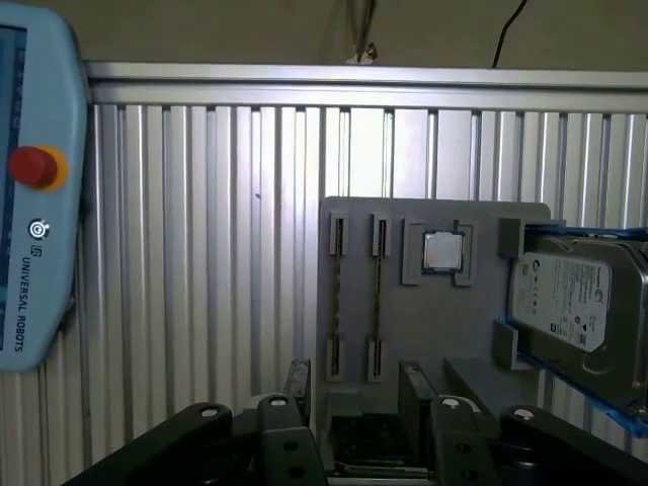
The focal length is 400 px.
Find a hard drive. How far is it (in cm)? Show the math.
Location: (579, 286)
Opposite edges: (577, 386), (580, 234)
Size in the image = √((580 - 577)² + (386 - 234)²) = 152 px
True size ≈ 10.2 cm
Distance = focal length · true size / size in the image = 400 · 10.2 / 152 = 26.8 cm
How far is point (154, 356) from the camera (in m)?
0.37
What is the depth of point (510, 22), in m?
1.06
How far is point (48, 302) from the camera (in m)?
0.33
